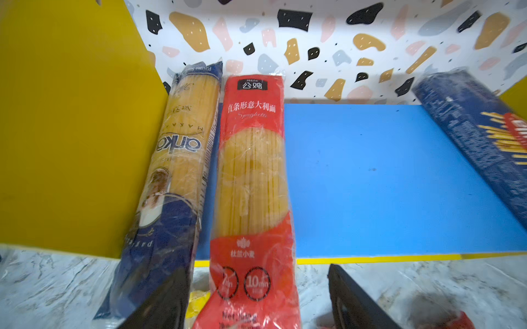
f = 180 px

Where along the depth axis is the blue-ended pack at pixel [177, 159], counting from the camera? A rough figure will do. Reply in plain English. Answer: Measured from the camera, the blue-ended pack at pixel [177, 159] is 19 cm away.
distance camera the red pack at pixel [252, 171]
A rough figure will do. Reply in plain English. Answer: The red pack at pixel [252, 171] lies at roughly 19 cm from the camera.
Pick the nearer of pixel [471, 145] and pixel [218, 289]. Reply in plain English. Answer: The nearer to the camera, of pixel [471, 145] and pixel [218, 289], is pixel [218, 289].
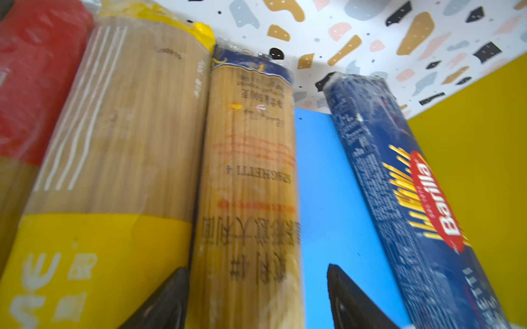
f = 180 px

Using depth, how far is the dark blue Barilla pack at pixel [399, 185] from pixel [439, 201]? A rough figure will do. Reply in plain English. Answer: The direct distance between the dark blue Barilla pack at pixel [399, 185] and pixel [439, 201] works out to 3 cm.
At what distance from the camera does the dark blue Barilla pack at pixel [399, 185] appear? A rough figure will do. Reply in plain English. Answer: From where the picture was taken, the dark blue Barilla pack at pixel [399, 185] is about 16 cm away.
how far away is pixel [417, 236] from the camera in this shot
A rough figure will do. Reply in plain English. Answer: The picture puts pixel [417, 236] at a depth of 15 cm.
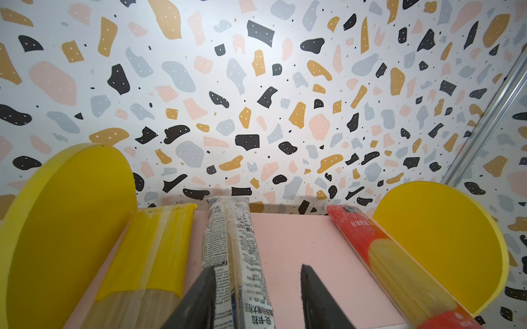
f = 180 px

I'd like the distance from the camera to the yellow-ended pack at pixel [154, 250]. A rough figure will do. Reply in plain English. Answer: The distance between the camera and the yellow-ended pack at pixel [154, 250] comes out to 22 cm.
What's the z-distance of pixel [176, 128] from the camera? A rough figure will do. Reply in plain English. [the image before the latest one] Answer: In camera coordinates, pixel [176, 128] has a depth of 12 cm.
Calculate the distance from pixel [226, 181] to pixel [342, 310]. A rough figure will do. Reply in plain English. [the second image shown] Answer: Going straight from pixel [226, 181] to pixel [342, 310] covers 9 cm.
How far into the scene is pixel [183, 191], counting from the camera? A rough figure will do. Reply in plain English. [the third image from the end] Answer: Seen from the camera, pixel [183, 191] lies at a depth of 18 cm.
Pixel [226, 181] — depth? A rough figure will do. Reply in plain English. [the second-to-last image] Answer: The picture puts pixel [226, 181] at a depth of 12 cm.
